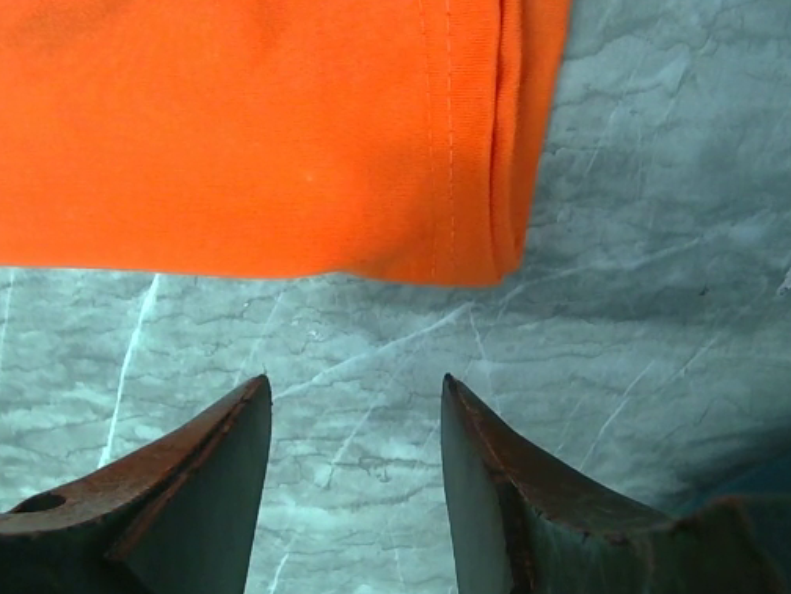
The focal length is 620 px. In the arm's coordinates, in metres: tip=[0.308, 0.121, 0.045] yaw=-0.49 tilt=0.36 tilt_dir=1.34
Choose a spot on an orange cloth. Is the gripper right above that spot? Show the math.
Orange cloth: pixel (203, 107)
Going straight down, the gripper lands at: (369, 318)
Error right in the picture ≈ -0.038 m
Error up in the picture ≈ 0.060 m
Picture right, in the arm's axes = (cos(yaw), sin(yaw)) = (cos(-0.49), sin(-0.49)) = (0.882, -0.471)
Picture up, in the arm's axes = (-sin(yaw), cos(yaw)) = (0.471, 0.882)
Move = error right · picture right + error up · picture up = -0.038 · (0.882, -0.471) + 0.060 · (0.471, 0.882) = (-0.005, 0.071) m
Goal = tip + move = (0.308, 0.121) + (-0.005, 0.071) = (0.303, 0.192) m
Distance to move = √((-0.005)² + 0.071²) = 0.071 m
Lined up (within 0.02 m)? 0.071 ≥ 0.02, so no
